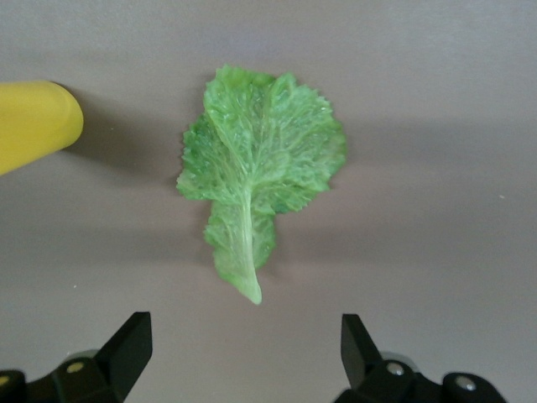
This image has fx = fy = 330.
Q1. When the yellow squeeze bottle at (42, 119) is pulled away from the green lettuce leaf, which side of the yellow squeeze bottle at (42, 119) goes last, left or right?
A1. Right

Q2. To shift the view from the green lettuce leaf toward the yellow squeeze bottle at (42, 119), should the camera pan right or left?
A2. Left

